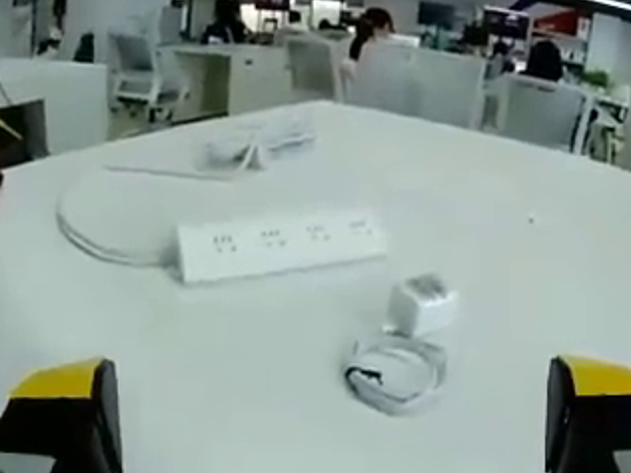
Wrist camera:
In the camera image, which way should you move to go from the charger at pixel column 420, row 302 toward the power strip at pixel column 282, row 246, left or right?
left

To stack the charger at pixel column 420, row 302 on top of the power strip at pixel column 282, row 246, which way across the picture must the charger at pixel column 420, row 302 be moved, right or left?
left

